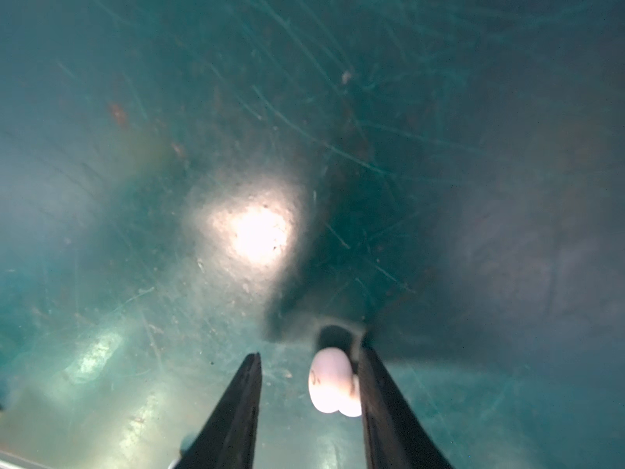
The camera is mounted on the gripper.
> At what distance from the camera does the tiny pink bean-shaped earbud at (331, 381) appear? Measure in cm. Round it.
The depth is 9 cm.
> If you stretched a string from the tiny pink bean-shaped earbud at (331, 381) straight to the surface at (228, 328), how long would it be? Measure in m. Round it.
Around 0.04 m, point to point.
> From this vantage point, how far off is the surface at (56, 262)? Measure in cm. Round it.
11 cm from the camera.
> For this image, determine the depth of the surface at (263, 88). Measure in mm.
64 mm from the camera.
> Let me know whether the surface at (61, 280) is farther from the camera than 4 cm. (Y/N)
Y.
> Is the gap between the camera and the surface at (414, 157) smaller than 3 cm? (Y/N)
N.
